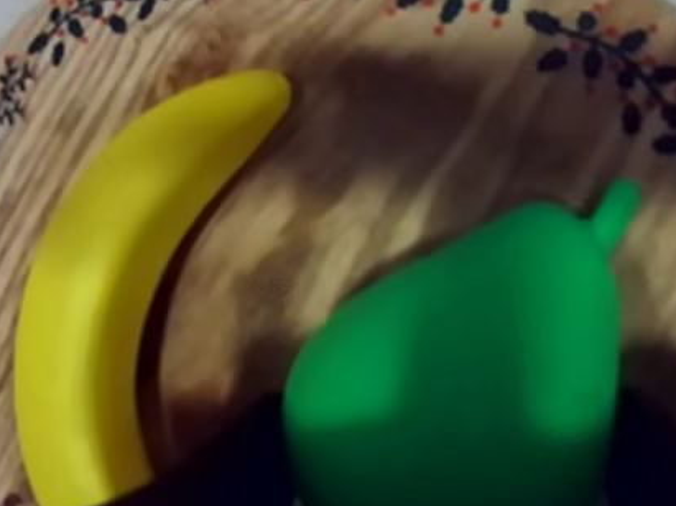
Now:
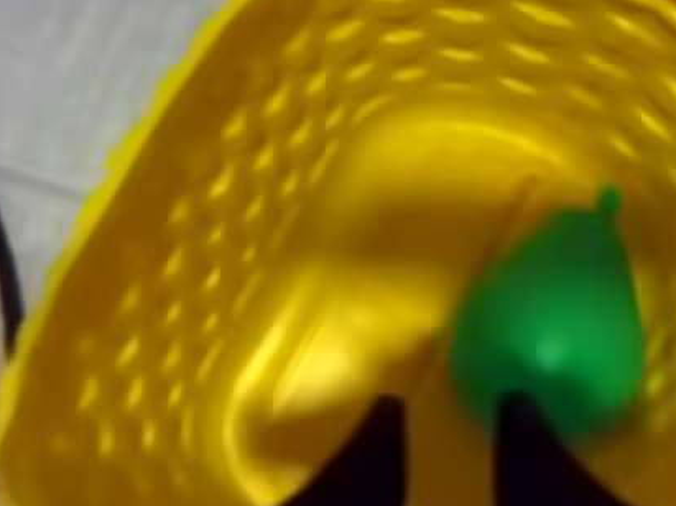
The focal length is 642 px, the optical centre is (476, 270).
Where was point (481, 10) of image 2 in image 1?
out of view
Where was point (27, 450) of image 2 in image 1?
out of view
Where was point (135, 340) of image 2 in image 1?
out of view
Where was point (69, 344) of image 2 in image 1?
out of view
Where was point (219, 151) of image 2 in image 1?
out of view
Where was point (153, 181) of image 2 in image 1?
out of view
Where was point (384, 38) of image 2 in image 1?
out of view
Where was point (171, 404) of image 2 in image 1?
out of view
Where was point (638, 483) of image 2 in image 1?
out of view
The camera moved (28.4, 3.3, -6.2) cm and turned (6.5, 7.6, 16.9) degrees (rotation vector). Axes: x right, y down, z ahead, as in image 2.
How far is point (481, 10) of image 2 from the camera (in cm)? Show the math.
In image 1: out of view, so can't triangulate
Estimated depth ≈ 17.8 cm
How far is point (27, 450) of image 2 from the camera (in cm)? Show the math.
In image 1: out of view, so can't triangulate
Estimated depth ≈ 12.2 cm
